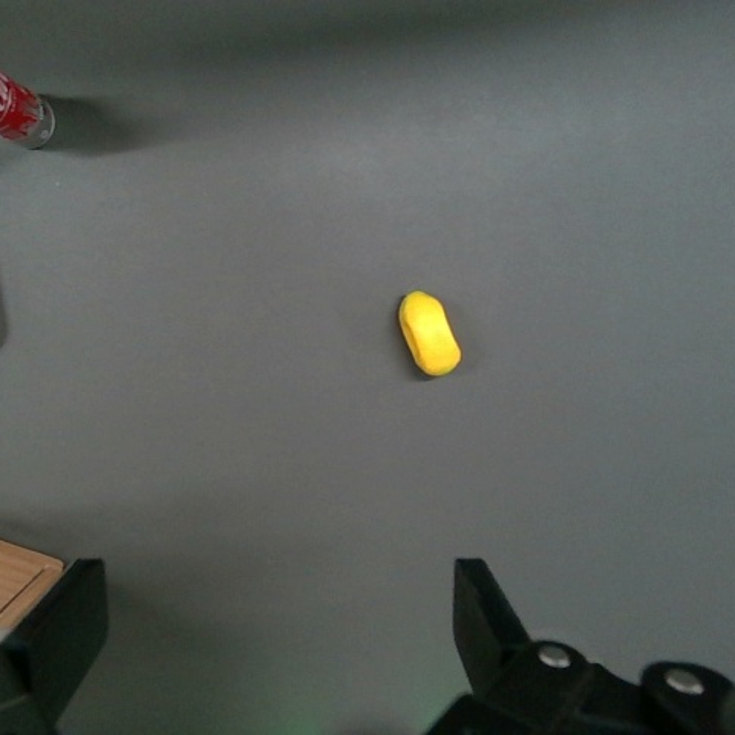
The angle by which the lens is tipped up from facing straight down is 10°.
